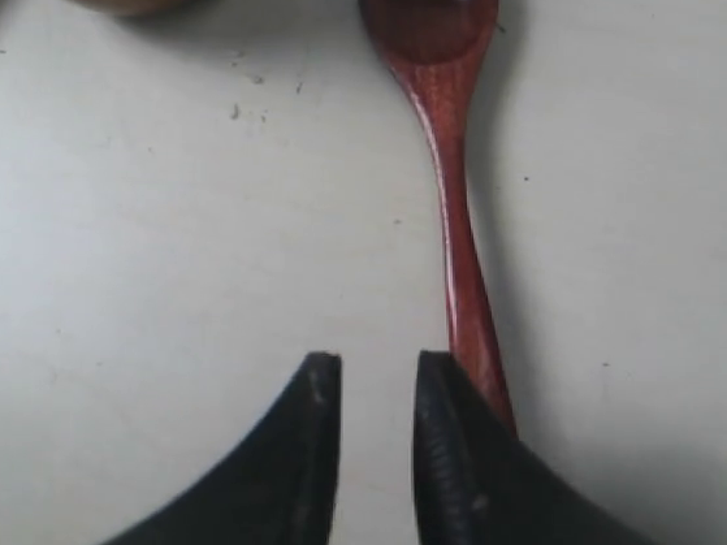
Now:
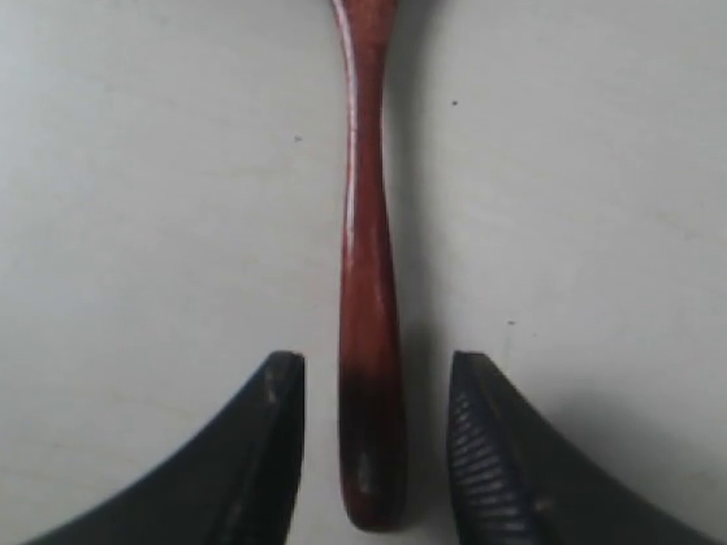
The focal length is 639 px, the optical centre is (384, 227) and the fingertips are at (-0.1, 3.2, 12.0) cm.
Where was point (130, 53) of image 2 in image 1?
[260, 170]
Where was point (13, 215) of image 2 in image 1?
[168, 307]
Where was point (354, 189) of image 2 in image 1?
[450, 254]
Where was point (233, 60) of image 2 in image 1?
[340, 166]
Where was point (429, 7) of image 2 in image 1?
[495, 106]
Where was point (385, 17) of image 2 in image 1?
[460, 117]
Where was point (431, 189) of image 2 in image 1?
[516, 252]
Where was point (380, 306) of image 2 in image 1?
[485, 351]
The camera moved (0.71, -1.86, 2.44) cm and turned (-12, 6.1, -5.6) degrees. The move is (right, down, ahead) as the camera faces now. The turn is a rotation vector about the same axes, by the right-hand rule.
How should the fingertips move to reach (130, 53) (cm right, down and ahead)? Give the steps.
Match in image 1: (260, 170)
Lens distortion: small
Corrected for the turn = (260, 170) rotated by (12, -6.1, 5.6) degrees = (194, 11)
Disparity in x = 194 − 130 = 64 px
Pixels from centre = 194 − 384 = -190 px
Depth = (focal length × move right − pixels from centre × move ahead) ÷ disparity = (639 × 0.71 − (-190) × 2.44) ÷ 64 = (453.69 − (-463.6)) ÷ 64 = 917.29 ÷ 64 = 14.3 cm
Right of the camera = (x − centre x) × depth ÷ focal length = (130 − 384) × 14.3 ÷ 639 = -5.7 cm
Down from the camera = (y − centre y) × depth ÷ focal length = (53 − 227) × 14.3 ÷ 639 = -3.9 cm
Offset = (right, down, depth) − fingertips = (-5.7, -3.9, 14.3) − (-0.1, 3.2, 12.0) = (-5.6, -7.1, 2.3) cm
Between the fingers? no
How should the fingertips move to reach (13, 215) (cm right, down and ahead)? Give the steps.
Match in image 1: (168, 307)
Lens distortion: small
Corrected for the turn = (168, 307) rotated by (12, -6.1, 5.6) degrees = (89, 147)
Disparity in x = 89 − 13 = 76 px
Pixels from centre = 89 − 384 = -295 px
Depth = (focal length × move right − pixels from centre × move ahead) ÷ disparity = (639 × 0.71 − (-295) × 2.44) ÷ 76 = (453.69 − (-719.8)) ÷ 76 = 1173.49 ÷ 76 = 15.4 cm
Right of the camera = (x − centre x) × depth ÷ focal length = (13 − 384) × 15.4 ÷ 639 = -8.9 cm
Down from the camera = (y − centre y) × depth ÷ focal length = (215 − 227) × 15.4 ÷ 639 = -0.3 cm
Offset = (right, down, depth) − fingertips = (-8.9, -0.3, 15.4) − (-0.1, 3.2, 12.0) = (-8.8, -3.5, 3.4) cm
Between the fingers? no
